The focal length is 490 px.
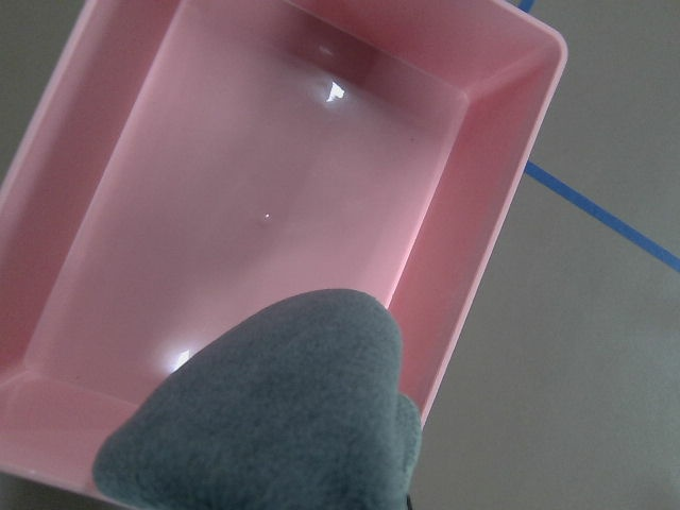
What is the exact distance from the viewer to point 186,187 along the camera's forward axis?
1.123ft

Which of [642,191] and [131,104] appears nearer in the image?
[131,104]

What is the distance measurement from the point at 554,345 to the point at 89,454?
0.347 metres

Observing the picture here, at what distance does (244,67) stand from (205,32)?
0.114 ft

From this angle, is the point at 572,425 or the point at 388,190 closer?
the point at 388,190

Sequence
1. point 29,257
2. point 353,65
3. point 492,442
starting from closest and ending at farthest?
point 29,257 → point 353,65 → point 492,442

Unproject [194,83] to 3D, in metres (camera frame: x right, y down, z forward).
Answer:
(-0.102, -0.118, 0.342)

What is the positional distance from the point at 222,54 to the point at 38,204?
161mm

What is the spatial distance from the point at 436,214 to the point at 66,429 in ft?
0.917

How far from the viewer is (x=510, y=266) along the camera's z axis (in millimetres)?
399

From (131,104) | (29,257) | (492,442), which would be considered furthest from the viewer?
(492,442)

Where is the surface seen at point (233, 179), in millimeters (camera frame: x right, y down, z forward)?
(-77, -53, 349)

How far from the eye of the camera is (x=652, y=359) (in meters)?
0.430

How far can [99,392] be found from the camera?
0.332 metres

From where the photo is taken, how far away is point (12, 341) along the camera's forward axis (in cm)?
29.6

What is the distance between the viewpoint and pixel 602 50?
410 millimetres

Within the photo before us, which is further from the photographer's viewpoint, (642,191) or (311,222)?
(642,191)

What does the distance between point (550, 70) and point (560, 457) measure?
311mm

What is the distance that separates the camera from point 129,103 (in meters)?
0.325

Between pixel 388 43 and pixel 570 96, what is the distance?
0.535 feet

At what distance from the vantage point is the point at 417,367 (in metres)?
0.306

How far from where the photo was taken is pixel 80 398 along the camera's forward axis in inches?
12.71

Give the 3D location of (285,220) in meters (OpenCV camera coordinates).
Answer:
(-0.041, -0.024, 0.357)
